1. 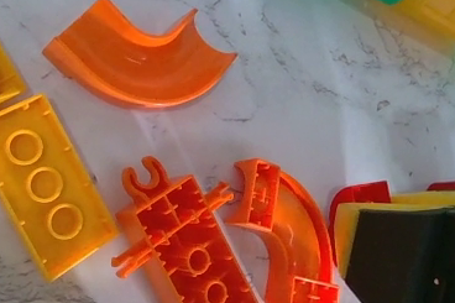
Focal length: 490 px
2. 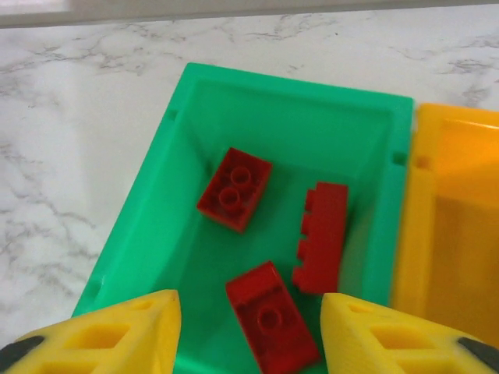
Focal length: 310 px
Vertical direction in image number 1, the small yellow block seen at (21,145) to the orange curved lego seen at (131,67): up.
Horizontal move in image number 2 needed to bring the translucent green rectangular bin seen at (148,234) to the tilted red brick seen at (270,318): right.
